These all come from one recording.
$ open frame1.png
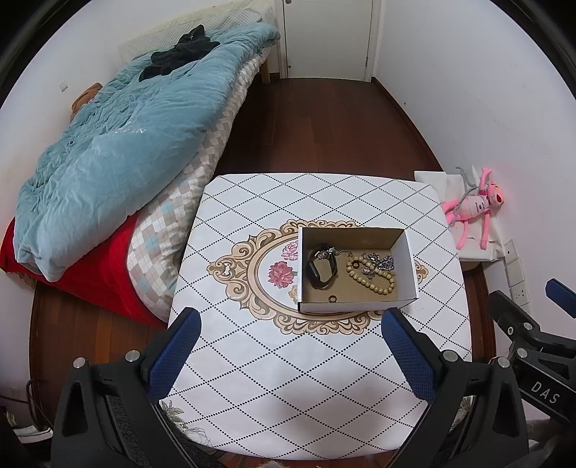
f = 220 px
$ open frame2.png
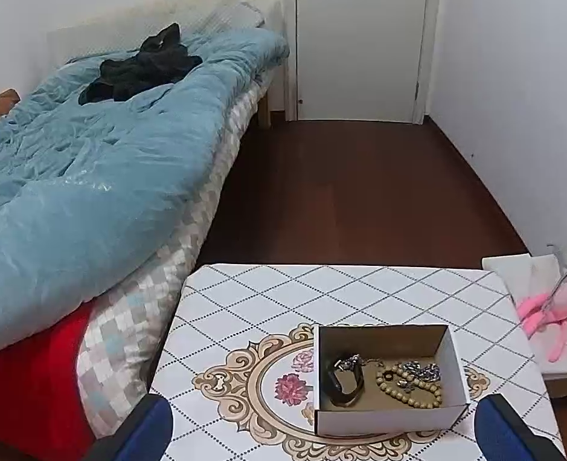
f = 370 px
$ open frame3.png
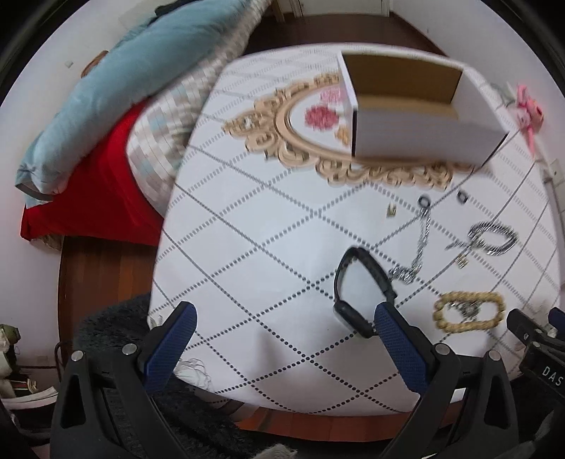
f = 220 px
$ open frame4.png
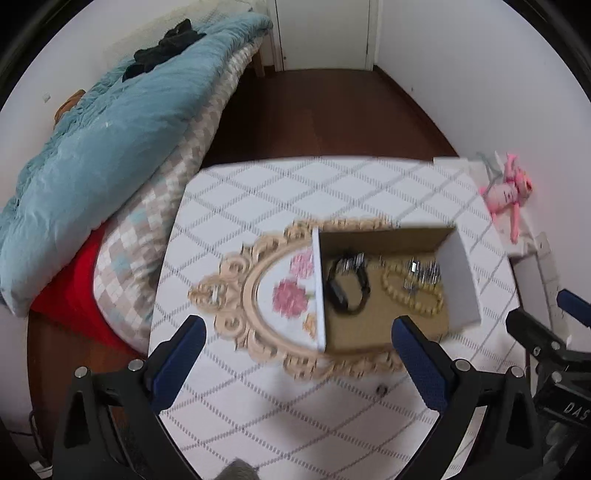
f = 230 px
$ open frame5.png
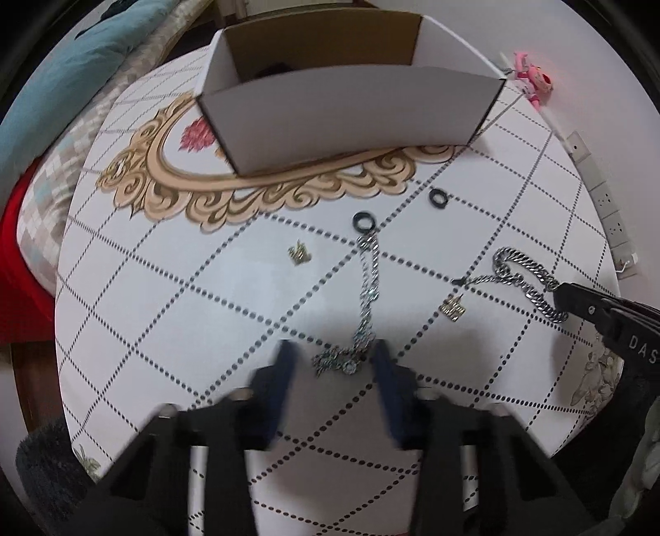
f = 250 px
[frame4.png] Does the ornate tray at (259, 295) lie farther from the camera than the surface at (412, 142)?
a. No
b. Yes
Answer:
a
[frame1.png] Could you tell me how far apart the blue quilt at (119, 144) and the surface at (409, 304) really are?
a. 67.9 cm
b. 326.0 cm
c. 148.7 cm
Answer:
a
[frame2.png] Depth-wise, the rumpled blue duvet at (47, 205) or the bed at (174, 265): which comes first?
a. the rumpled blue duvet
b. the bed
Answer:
a
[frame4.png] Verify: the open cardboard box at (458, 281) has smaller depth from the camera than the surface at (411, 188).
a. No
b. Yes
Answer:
b
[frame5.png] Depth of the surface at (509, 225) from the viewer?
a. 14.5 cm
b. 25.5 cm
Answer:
a
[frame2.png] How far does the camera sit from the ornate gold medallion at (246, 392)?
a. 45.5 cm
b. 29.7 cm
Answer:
a
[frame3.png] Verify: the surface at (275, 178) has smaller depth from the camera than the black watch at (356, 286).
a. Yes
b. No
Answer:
b
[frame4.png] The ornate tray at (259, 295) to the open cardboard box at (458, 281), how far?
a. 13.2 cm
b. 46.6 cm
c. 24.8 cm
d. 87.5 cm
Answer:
c
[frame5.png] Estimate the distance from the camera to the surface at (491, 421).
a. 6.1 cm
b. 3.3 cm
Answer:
a
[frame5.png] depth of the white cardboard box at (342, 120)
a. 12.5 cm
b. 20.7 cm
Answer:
a
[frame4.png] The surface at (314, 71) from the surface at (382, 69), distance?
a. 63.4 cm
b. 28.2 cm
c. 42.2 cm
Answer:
a
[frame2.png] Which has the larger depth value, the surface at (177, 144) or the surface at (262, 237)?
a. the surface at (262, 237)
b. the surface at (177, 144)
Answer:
a
